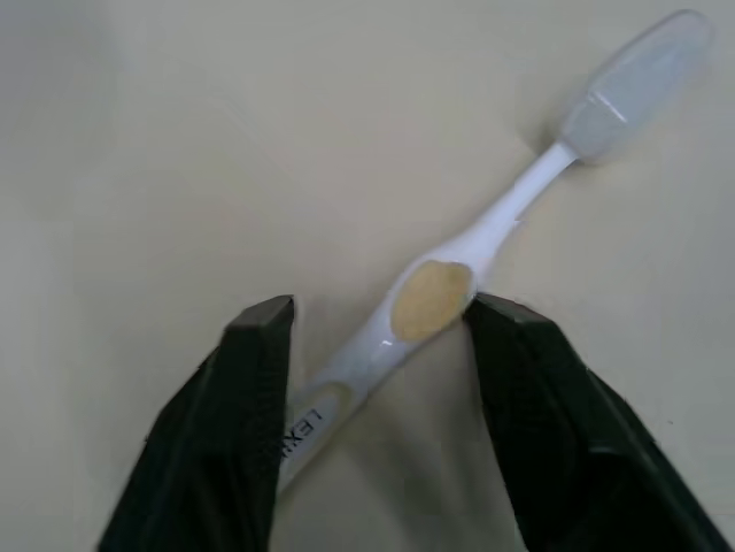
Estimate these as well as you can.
Calculate the distance from pixel (335,205) to the toothbrush at pixel (431,312). I need it in centimetres. Tell me briefly.
Somewhere around 3.7 centimeters.
Compute the depth of the toothbrush at pixel (431,312) in camera coordinates. I need it in centimetres. Answer in a sentence.
The depth is 9.8 centimeters.
Looking at this photo, what's the depth of pixel (540,389) in centimetres? Tell me briefly.
6.5 centimeters from the camera.
Work out how far pixel (464,219) is from the camera's viewpoint. I need it in centimetres. Tell me briefly.
Close to 10.7 centimeters.
Under 6 centimeters from the camera, pixel (407,512)?
no
Looking at this photo, what's the depth of pixel (400,380) in centimetres? Tell me briefly.
Around 10.1 centimeters.
In this picture, how far from the camera is pixel (335,205) in centimetres? Tell me briefly.
11.4 centimeters.
